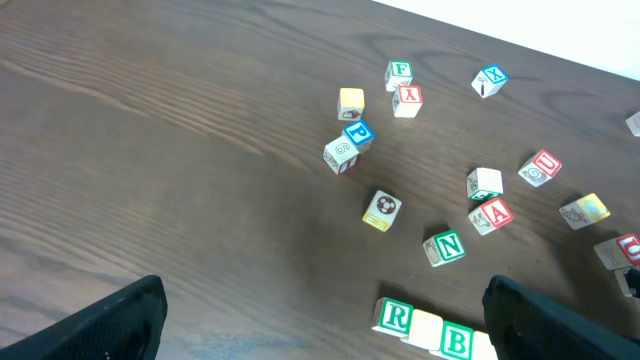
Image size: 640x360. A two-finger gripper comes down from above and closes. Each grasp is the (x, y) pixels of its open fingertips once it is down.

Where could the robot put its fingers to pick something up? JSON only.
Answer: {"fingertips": [[557, 196], [598, 233]]}

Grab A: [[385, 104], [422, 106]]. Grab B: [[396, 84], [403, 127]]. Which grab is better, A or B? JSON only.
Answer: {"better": "A", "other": "blocked"}

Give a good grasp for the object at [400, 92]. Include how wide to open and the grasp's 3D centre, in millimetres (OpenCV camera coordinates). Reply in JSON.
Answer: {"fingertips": [[377, 106], [429, 101]], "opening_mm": 77, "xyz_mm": [112, -106, 450]}

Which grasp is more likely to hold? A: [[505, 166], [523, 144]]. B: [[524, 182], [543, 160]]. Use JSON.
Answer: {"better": "B", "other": "misses"}

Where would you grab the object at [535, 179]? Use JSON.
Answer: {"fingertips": [[508, 161], [559, 179]]}

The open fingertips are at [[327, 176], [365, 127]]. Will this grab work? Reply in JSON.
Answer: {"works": true}

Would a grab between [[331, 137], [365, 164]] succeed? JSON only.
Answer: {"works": true}

